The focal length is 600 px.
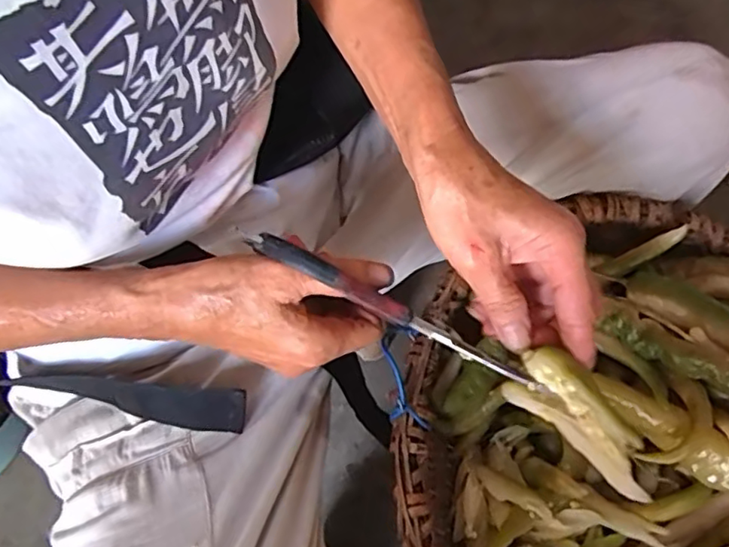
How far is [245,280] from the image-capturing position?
0.325m

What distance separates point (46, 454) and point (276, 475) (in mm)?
170

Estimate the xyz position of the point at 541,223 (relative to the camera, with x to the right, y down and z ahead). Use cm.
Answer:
(8.9, -2.5, 29.9)

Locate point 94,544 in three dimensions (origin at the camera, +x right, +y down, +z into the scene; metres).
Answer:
(-0.168, 0.169, 0.385)

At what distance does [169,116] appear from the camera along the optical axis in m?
0.296

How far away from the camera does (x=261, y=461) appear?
39.8cm

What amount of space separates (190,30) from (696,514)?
42.2 cm

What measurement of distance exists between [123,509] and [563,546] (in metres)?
0.283

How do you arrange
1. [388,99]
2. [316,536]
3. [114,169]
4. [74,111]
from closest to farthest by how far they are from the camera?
[74,111], [114,169], [388,99], [316,536]

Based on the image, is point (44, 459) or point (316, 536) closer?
point (316, 536)

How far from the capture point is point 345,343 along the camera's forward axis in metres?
0.349

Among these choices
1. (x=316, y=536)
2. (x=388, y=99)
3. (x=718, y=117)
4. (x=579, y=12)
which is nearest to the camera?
(x=388, y=99)

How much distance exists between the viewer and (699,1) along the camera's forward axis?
1.151 m

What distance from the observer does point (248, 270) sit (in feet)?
1.071

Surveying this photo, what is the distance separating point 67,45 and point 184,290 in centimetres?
13.3

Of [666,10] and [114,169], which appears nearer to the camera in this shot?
[114,169]

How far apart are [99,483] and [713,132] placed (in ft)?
1.614

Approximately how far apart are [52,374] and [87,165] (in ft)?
0.717

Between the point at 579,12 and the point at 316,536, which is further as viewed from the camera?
the point at 579,12

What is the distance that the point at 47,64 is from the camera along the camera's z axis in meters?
0.235

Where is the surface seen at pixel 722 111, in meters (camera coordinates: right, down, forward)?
(0.257, -0.116, 0.421)

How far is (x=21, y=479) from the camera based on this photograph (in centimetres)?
84.1

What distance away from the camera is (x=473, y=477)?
0.423 meters
